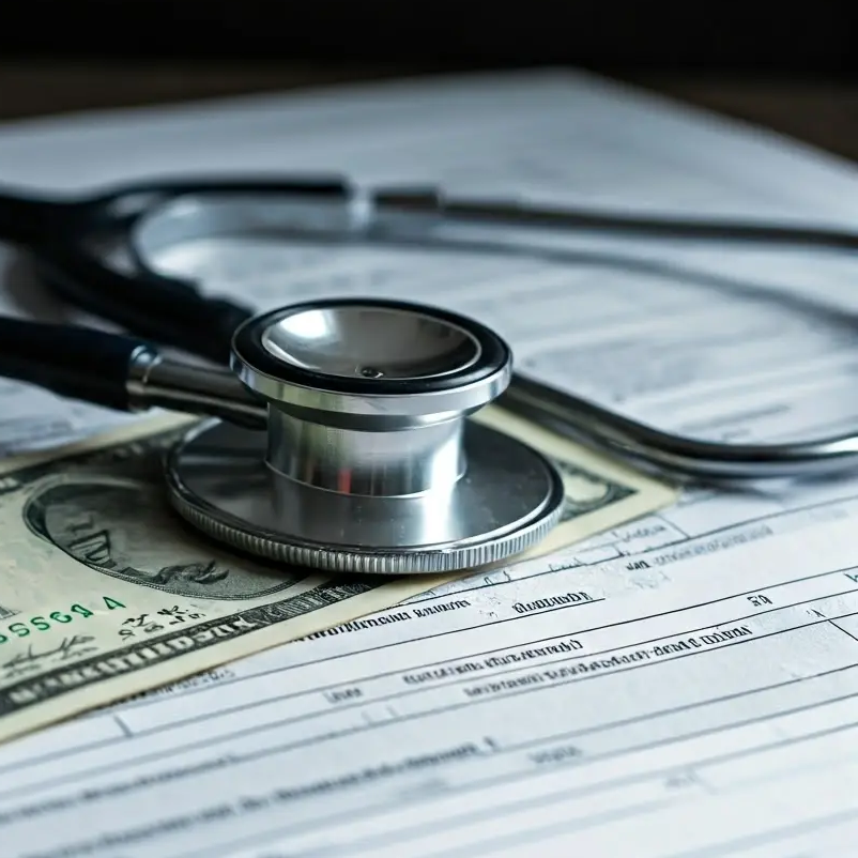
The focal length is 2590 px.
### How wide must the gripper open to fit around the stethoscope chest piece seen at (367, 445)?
0.048 meters wide.

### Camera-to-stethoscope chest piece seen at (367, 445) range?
The depth is 0.329 meters.

